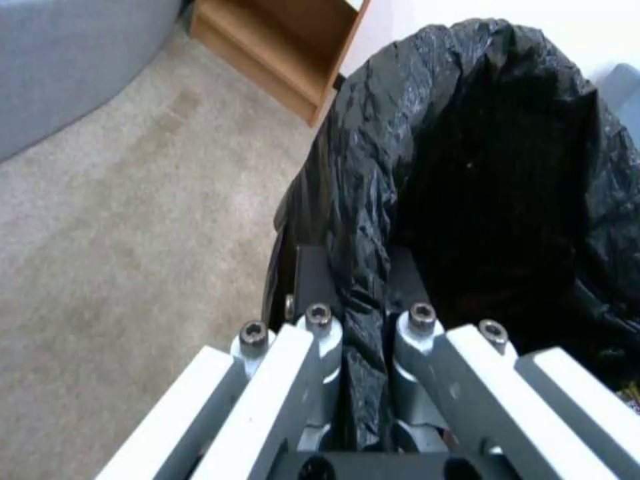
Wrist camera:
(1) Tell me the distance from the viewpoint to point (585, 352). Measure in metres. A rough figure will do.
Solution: About 0.21 metres from the camera.
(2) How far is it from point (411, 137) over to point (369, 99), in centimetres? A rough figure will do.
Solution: They're about 2 centimetres apart.
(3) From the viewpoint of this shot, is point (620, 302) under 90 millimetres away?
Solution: No
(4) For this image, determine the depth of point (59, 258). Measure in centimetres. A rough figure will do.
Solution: Point (59, 258) sits about 43 centimetres away.
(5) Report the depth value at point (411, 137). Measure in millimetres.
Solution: 115 millimetres.
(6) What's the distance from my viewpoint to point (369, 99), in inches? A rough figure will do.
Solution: Maybe 5 inches.
